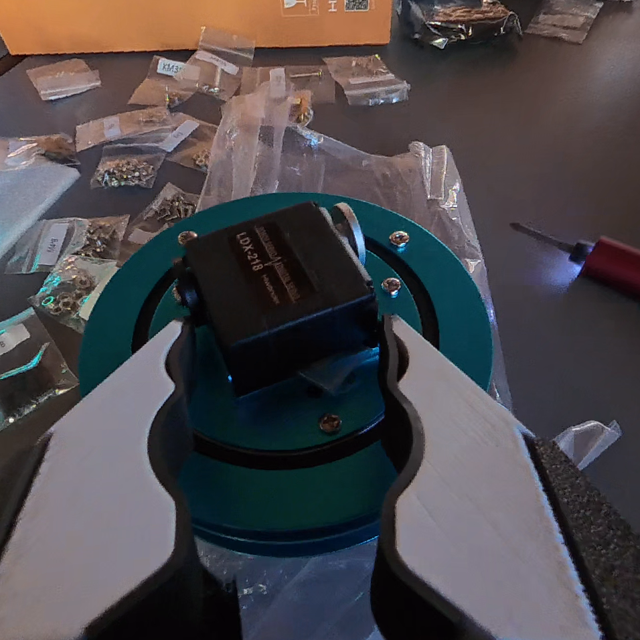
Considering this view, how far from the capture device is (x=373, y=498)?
12.3 cm

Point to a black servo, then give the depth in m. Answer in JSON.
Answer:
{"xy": [280, 288], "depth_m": 0.135}

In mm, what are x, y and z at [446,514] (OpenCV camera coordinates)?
(18, 29, 77)

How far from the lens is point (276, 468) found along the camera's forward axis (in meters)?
0.129

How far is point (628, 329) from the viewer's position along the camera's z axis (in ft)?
0.816

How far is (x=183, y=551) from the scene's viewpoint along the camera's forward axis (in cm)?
6.9

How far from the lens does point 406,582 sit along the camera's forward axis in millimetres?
67

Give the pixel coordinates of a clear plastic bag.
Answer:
[382, 176]

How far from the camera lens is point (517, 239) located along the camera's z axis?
0.285 m

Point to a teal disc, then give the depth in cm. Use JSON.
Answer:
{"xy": [280, 494], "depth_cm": 12.4}

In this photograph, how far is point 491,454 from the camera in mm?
89

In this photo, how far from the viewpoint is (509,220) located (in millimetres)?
294
